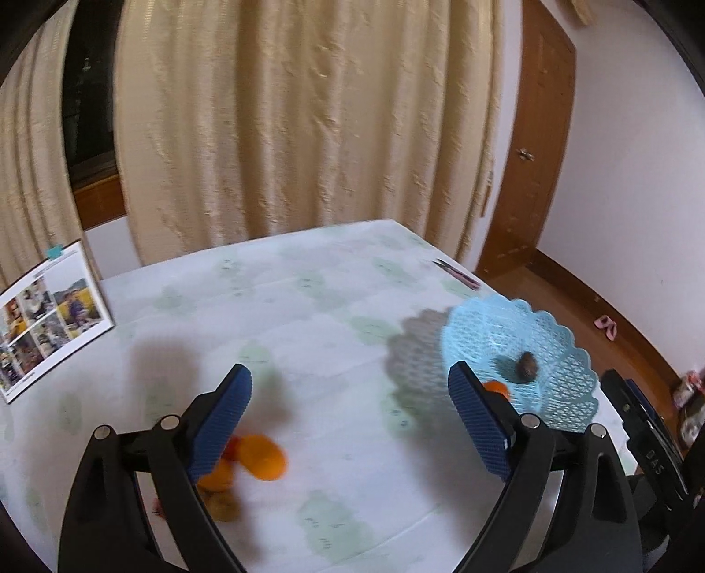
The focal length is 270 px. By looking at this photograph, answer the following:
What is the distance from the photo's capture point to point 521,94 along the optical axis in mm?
952

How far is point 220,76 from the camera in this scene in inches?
16.95

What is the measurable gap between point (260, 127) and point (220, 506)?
624mm

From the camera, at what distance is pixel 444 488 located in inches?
7.25

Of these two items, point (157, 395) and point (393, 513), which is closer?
point (393, 513)

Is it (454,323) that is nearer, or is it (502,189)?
(454,323)

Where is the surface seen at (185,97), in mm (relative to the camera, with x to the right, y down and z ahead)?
(-343, -404, 379)

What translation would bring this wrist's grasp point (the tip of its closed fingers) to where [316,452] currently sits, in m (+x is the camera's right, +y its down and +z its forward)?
(-0.030, 0.111, 0.081)

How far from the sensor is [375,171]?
78.8cm

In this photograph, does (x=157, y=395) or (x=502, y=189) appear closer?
(x=157, y=395)

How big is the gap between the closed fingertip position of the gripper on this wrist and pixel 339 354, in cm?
18.0

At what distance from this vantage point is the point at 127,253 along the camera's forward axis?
0.571 meters

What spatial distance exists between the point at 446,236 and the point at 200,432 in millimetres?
1045

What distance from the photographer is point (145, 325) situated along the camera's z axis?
0.306 metres

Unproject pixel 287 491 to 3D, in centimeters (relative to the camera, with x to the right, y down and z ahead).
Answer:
(-5.2, 16.9, 17.8)

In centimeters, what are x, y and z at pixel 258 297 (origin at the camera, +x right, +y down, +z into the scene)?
(-13.0, 1.0, 37.4)

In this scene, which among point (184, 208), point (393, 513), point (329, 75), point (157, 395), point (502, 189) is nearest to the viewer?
point (393, 513)

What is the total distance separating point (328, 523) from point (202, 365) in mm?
217

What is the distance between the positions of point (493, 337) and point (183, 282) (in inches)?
18.69

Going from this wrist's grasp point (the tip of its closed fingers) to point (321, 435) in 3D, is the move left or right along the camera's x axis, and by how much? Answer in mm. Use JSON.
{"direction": "left", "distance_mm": 26}

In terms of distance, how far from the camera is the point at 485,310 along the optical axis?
31.9 cm

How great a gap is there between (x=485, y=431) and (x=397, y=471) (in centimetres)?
16.9

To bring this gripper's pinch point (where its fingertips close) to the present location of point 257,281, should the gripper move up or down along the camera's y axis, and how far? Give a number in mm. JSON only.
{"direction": "up", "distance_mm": 49}

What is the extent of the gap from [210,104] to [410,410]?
2.013 feet

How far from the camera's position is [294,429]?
228 mm

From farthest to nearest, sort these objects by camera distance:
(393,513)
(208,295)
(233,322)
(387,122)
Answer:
(387,122) → (208,295) → (233,322) → (393,513)

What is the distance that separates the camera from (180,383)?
0.249 metres
